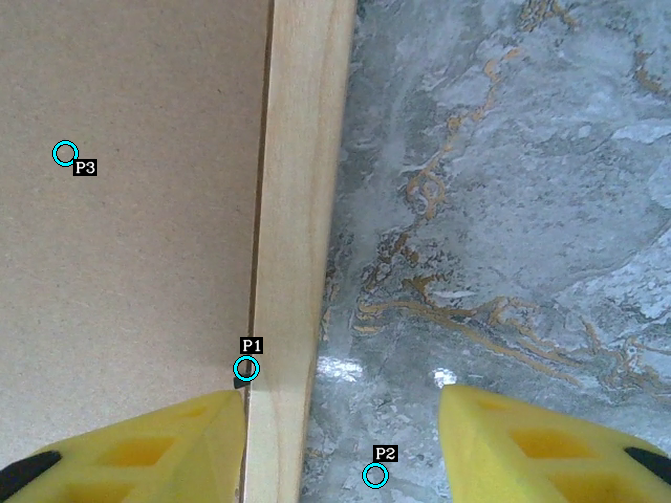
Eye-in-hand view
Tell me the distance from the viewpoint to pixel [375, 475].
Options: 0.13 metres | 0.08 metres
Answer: 0.13 metres
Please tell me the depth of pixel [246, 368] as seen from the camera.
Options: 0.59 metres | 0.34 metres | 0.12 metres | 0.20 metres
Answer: 0.12 metres
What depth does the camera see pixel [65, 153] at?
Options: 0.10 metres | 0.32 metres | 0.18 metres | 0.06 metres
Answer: 0.10 metres
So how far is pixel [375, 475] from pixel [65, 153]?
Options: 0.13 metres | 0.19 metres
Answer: 0.13 metres
